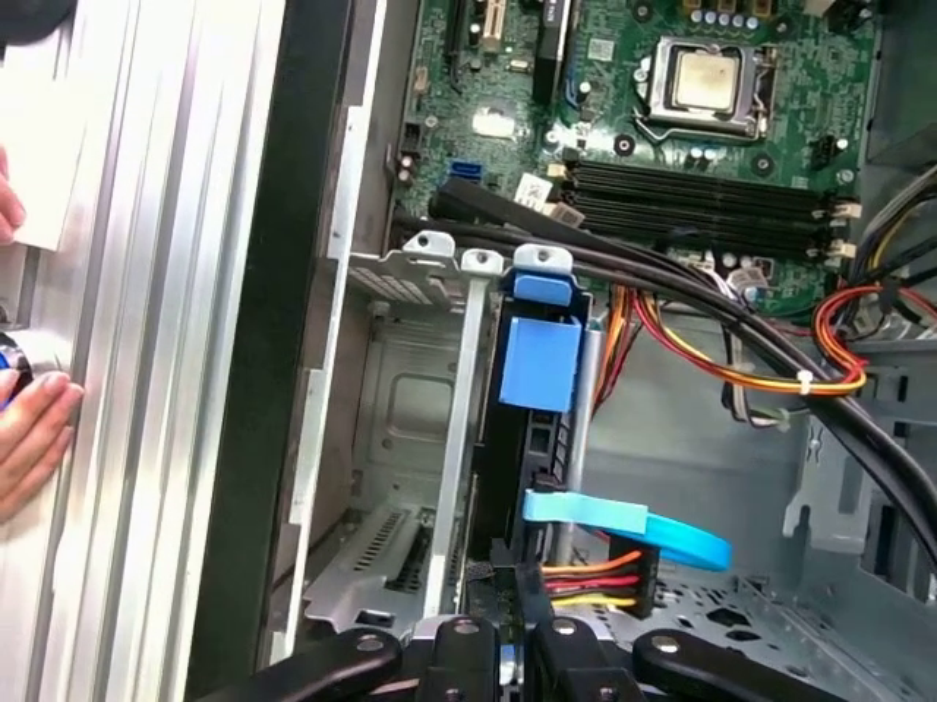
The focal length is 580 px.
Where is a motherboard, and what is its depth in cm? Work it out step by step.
Position in the image: (688, 127)
Edges: (405, 114), (859, 163)
Size in pixels = √((859 - 405)² + (163 - 114)²) = 457 px
True size ≈ 24.6 cm
Depth = focal length · true size / size in pixels = 580 · 24.6 / 457 = 31.2 cm
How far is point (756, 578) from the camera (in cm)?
31.6
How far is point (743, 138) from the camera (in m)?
0.306
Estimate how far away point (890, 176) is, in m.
0.315
